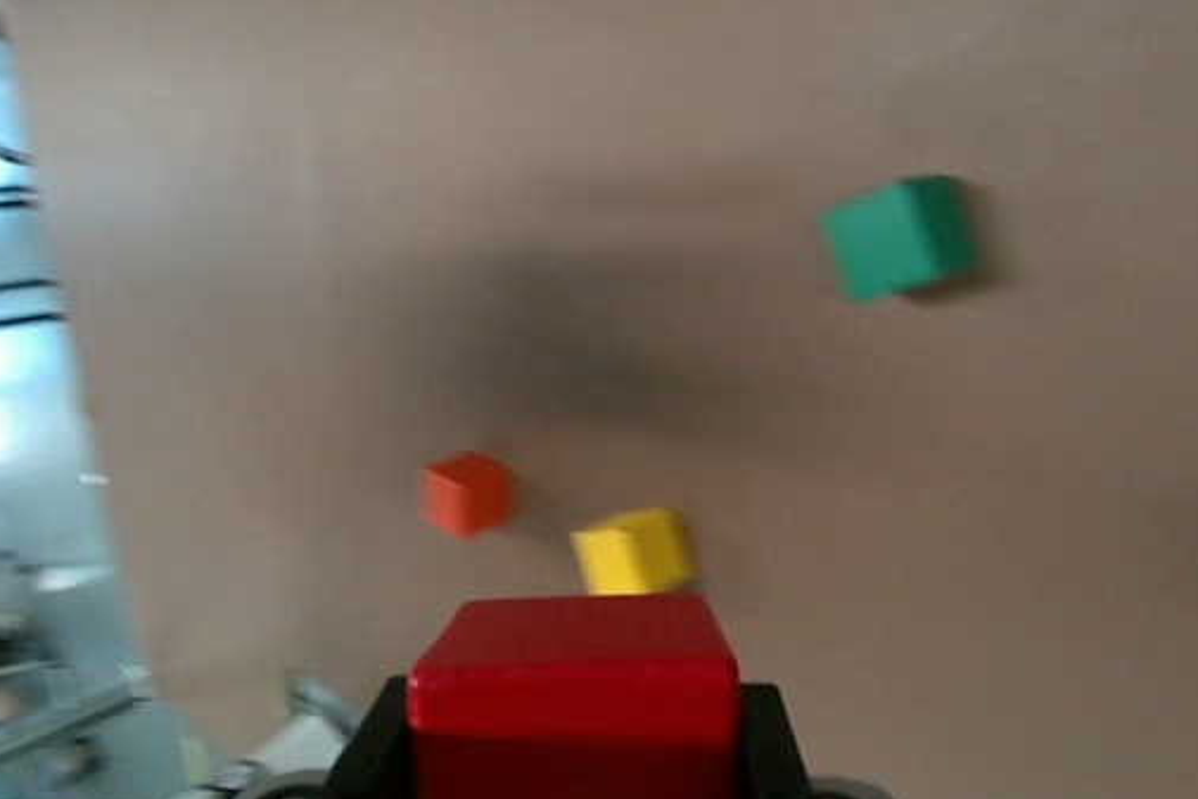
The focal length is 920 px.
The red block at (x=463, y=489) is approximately 7.1 centimetres in width.
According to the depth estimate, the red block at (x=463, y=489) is 73.4 centimetres from the camera.
